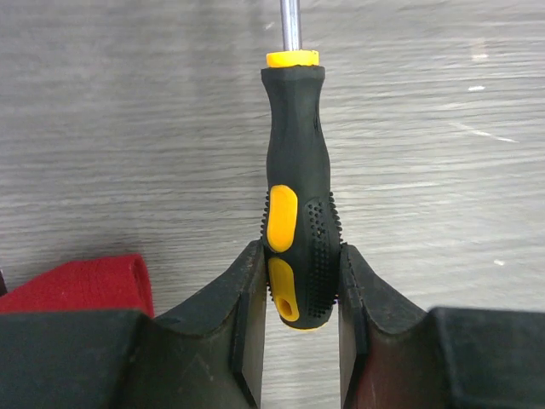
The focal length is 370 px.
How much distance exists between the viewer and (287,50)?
4.78 inches

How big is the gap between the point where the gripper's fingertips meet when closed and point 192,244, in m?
0.071

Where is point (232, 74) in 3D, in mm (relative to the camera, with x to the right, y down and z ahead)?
(-18, -59, 171)

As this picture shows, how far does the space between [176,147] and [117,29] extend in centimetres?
5.5

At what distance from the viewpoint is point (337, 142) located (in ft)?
0.594

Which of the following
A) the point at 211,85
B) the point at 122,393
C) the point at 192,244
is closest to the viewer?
the point at 122,393

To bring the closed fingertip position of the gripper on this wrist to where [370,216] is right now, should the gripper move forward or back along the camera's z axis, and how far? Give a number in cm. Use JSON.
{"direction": "forward", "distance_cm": 4.4}

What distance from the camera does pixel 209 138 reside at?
17.9 centimetres

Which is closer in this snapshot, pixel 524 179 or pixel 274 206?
pixel 274 206

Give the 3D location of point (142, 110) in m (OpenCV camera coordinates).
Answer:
(-0.059, -0.043, 0.175)

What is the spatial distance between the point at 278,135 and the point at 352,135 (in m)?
0.070

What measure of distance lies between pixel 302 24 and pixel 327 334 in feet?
0.548

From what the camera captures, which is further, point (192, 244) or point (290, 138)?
point (192, 244)

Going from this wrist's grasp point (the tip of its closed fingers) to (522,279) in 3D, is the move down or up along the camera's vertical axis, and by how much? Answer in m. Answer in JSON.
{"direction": "down", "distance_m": 0.026}

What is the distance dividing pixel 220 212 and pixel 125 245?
5.1 centimetres

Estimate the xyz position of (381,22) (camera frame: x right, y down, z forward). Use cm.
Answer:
(5.0, -8.3, 16.4)

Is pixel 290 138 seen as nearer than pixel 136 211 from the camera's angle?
Yes

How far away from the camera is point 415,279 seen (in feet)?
0.674

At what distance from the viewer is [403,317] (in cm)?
7.4

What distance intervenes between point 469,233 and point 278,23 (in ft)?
0.488

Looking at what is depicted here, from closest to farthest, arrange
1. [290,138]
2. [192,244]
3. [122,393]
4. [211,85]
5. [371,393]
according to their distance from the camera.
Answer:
[122,393], [371,393], [290,138], [211,85], [192,244]

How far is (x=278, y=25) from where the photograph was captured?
6.48 inches

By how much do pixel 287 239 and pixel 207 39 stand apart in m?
0.100

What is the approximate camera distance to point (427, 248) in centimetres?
20.0

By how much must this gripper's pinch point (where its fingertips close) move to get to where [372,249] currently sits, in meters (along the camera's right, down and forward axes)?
(0.044, 0.006, 0.050)

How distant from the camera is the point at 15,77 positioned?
17.0cm

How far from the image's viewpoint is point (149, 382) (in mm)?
41
